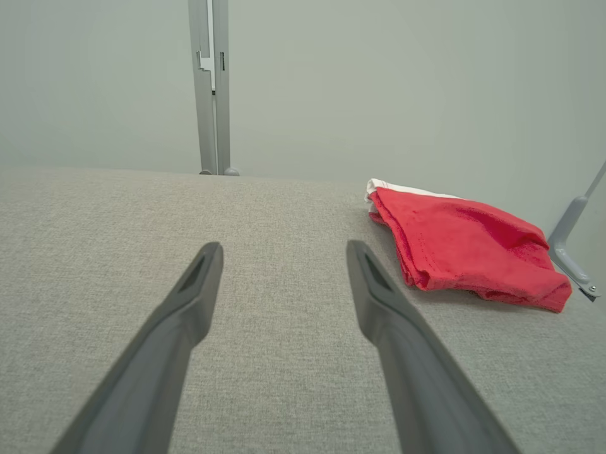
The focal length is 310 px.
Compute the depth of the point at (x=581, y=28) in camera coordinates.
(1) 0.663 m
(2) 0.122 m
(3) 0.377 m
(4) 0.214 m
1
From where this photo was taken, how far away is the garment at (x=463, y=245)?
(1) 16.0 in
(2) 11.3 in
2
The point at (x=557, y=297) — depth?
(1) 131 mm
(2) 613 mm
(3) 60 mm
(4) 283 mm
4
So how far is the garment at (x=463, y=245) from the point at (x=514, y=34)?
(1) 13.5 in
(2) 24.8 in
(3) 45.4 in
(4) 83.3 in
2
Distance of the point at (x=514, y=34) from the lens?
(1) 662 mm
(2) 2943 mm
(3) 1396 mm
1
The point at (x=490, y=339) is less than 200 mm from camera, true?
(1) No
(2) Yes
1
